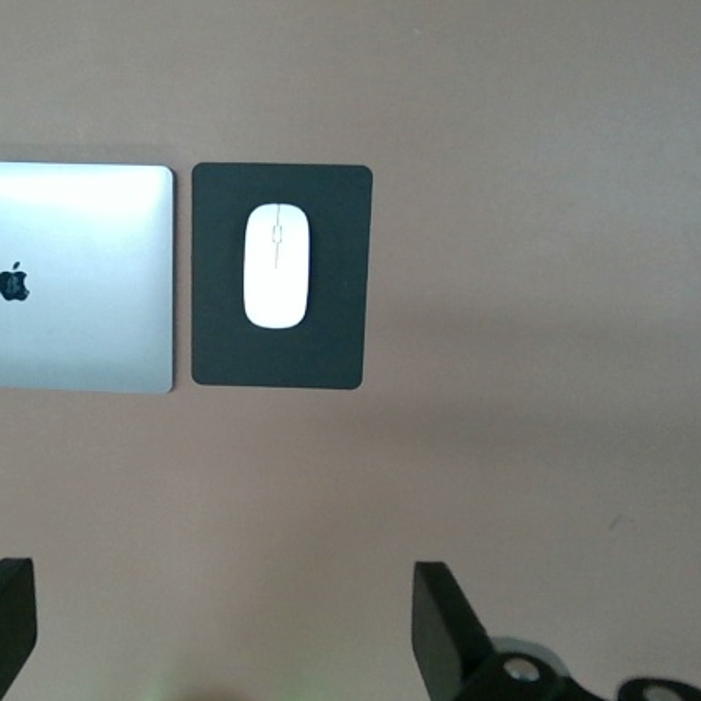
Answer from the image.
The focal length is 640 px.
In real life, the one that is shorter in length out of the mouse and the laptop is the mouse.
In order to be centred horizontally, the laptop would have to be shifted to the right.
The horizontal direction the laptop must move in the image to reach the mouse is right.
